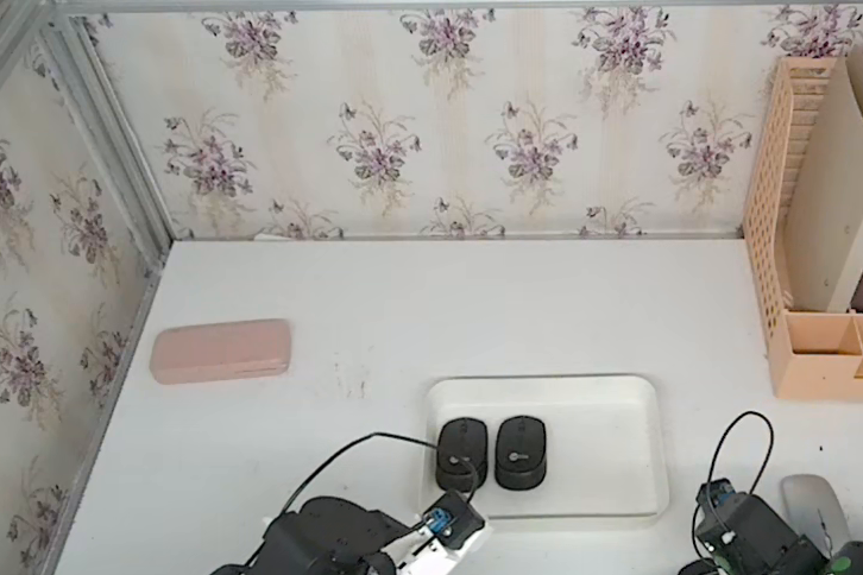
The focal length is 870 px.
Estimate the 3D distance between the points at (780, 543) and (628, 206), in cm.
64.8
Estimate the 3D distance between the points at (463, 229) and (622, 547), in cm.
53.8
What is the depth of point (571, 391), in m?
1.06
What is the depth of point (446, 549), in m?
0.60
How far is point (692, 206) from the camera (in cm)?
124.2
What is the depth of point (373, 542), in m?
0.54
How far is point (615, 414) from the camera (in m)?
1.04
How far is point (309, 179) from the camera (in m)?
1.20
